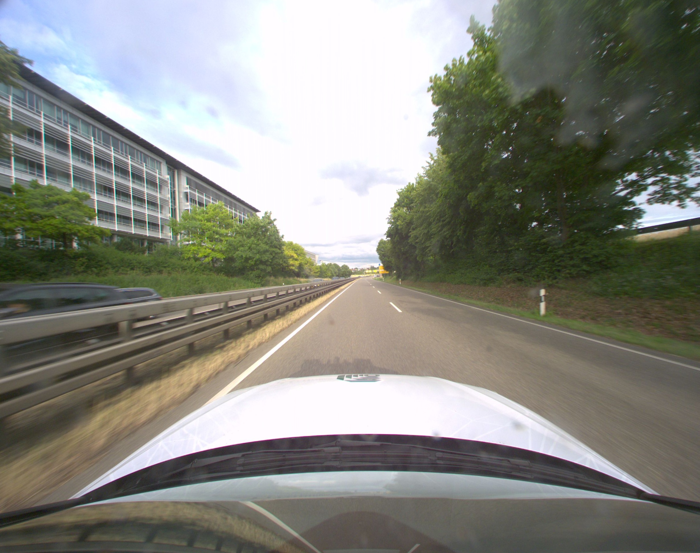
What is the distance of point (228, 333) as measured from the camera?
6.45 metres

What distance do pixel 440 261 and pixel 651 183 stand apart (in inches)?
1100

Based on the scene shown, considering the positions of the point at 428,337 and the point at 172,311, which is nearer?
the point at 172,311

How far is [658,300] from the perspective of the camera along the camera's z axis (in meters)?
8.79

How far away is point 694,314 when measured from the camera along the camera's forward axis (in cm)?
752

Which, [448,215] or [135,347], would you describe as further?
[448,215]

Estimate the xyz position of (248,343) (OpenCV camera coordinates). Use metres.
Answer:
(-2.42, 1.54, 5.96)

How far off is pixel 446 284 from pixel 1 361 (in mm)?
30706

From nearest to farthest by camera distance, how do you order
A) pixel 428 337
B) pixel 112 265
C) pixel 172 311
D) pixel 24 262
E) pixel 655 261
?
pixel 172 311 < pixel 428 337 < pixel 655 261 < pixel 24 262 < pixel 112 265

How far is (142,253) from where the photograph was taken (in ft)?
111

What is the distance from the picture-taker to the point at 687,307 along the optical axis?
788 centimetres

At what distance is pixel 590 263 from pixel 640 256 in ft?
5.37

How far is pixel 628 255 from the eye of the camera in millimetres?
12087

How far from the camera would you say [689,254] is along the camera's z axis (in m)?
9.44

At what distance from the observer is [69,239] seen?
23857 mm

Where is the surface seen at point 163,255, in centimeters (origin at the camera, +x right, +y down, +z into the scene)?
(-2370, -244, 3241)

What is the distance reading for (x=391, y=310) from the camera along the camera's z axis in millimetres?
11558

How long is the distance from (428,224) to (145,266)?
31371mm

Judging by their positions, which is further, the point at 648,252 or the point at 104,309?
the point at 648,252

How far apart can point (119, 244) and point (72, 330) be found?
37.8 m

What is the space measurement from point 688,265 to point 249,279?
1631 inches

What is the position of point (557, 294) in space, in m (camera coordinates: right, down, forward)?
(10.08, 0.95, 13.03)

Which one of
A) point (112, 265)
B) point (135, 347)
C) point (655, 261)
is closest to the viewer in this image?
point (135, 347)
